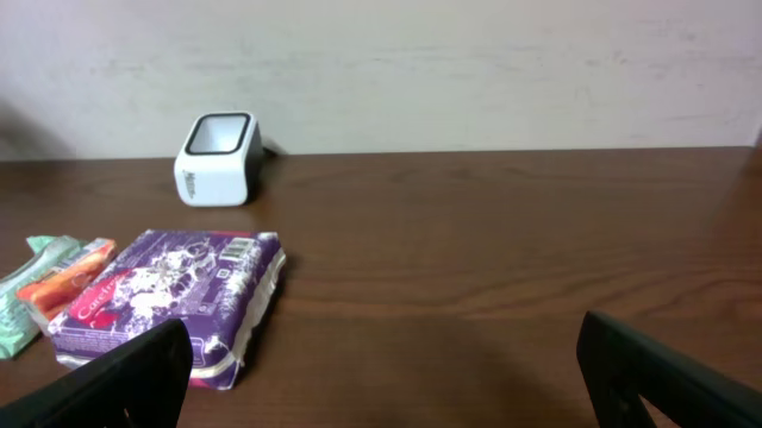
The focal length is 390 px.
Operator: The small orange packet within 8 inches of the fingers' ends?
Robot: no
